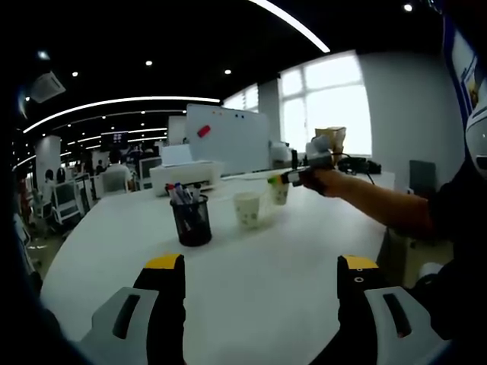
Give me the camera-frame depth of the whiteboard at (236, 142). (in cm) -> The depth is 141.4 centimeters.
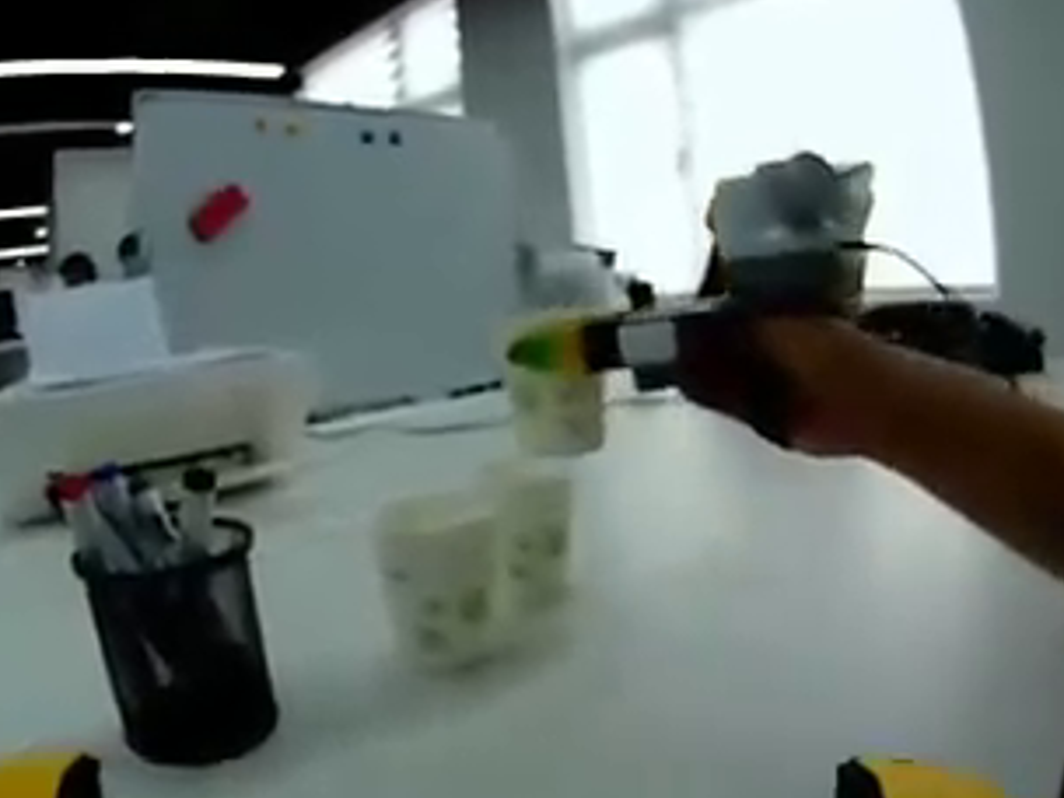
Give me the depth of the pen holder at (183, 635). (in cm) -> The depth is 29.5 centimeters.
